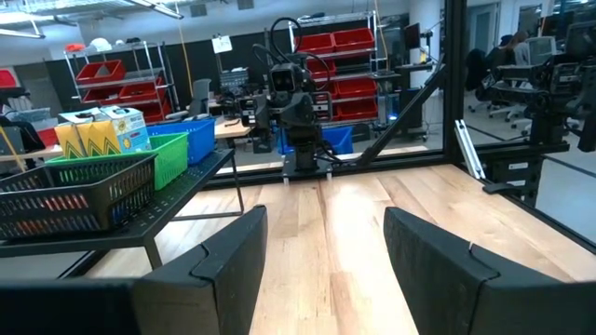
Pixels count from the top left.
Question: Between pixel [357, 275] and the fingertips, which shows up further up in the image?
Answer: the fingertips

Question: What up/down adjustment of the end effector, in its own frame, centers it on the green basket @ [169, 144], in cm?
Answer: 5.2 down

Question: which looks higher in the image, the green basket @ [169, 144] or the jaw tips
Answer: the green basket @ [169, 144]

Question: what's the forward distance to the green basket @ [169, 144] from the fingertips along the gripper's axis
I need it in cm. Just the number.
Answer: 30.3

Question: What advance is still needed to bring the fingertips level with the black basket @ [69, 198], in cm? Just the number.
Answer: 15.5

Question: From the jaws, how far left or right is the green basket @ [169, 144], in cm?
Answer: 19.2 left

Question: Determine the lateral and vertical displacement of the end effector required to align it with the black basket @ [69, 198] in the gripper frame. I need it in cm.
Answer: 22.6 left; 6.4 down

